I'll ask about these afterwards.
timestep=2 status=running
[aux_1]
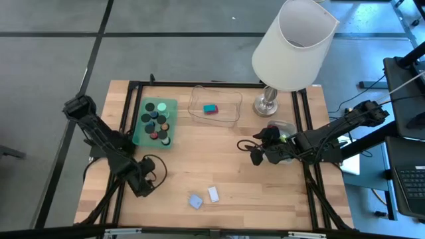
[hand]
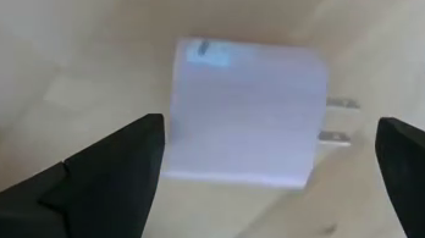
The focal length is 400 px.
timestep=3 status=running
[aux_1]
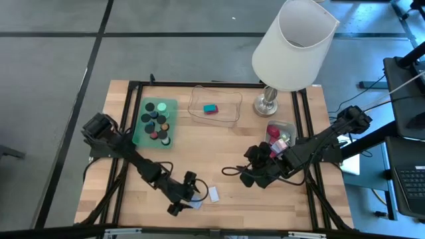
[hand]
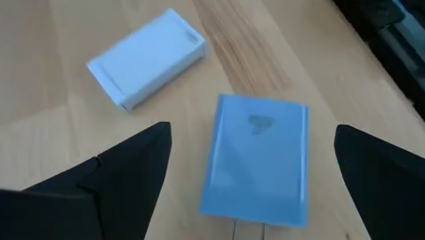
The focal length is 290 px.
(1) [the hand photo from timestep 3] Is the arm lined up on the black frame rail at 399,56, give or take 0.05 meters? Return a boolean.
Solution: false
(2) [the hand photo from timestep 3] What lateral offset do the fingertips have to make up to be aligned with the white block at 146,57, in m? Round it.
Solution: left 0.06 meters
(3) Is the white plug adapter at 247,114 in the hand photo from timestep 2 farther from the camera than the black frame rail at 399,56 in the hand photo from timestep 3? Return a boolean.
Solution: false
